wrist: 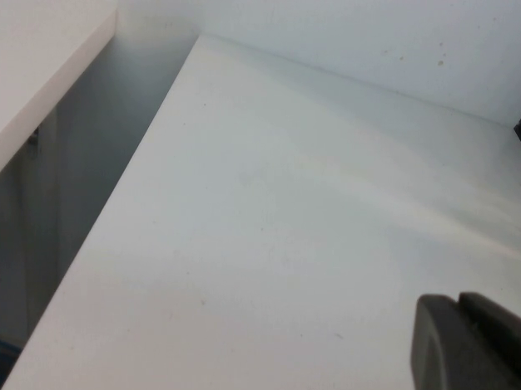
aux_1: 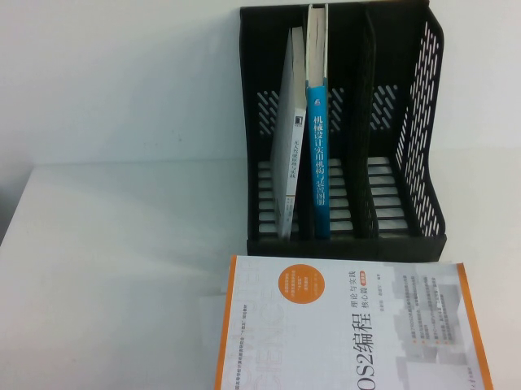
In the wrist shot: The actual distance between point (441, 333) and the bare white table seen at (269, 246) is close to 0.253 m.
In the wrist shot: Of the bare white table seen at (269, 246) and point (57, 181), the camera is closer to the bare white table seen at (269, 246).
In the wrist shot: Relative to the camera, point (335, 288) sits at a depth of 0.329 m.
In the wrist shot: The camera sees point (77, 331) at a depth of 0.256 m.
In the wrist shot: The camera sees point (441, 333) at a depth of 0.091 m.
